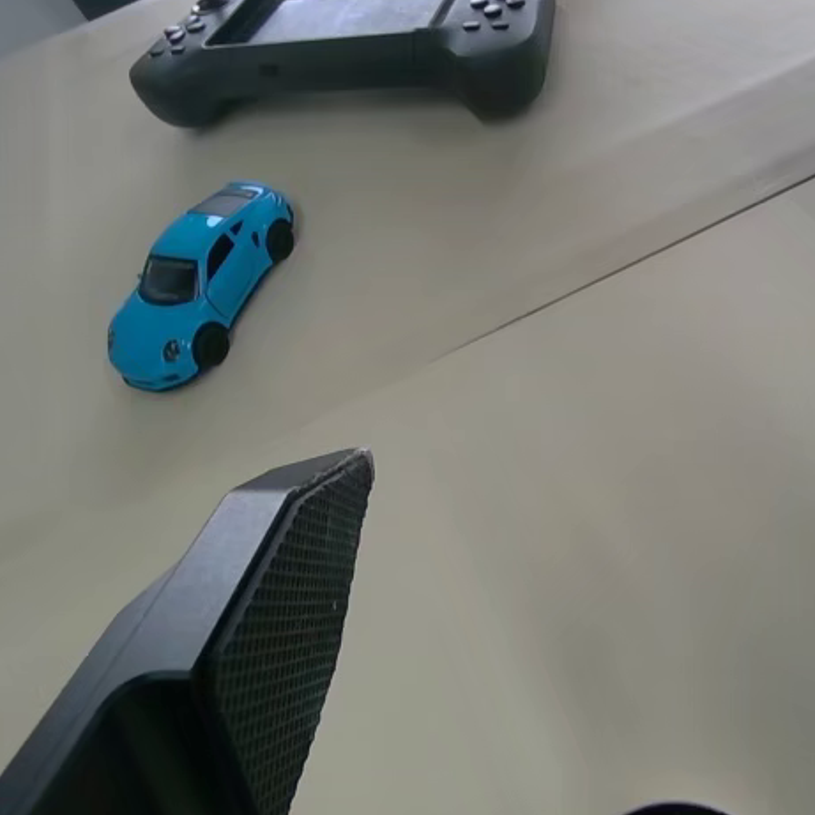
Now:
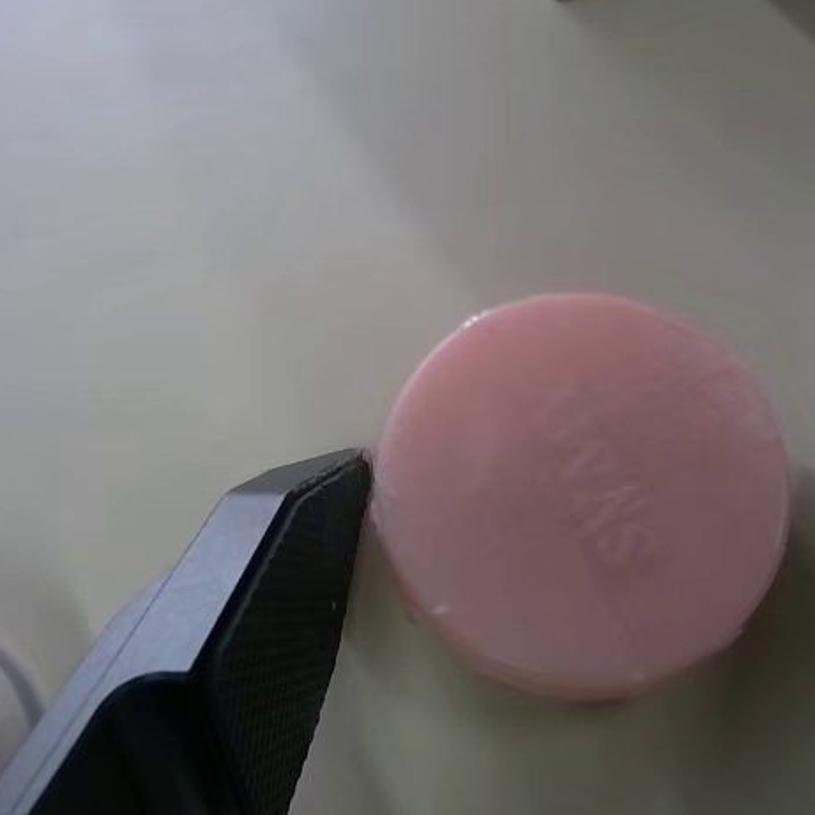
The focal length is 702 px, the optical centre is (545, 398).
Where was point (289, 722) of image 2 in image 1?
on the gripper
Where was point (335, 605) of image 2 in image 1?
on the gripper
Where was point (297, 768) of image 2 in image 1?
on the gripper
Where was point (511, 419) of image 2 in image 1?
out of view
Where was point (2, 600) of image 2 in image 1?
out of view
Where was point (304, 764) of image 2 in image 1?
on the gripper
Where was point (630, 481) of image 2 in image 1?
out of view
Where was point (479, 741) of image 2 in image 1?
out of view
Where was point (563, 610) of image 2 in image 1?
out of view
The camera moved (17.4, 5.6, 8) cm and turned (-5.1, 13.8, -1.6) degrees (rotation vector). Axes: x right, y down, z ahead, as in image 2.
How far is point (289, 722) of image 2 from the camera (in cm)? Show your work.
In image 1: it moves with the camera, so can't triangulate
Depth by eye ~ 7.6 cm
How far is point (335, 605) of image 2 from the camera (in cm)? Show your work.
In image 1: it moves with the camera, so can't triangulate
Depth by eye ~ 9.1 cm
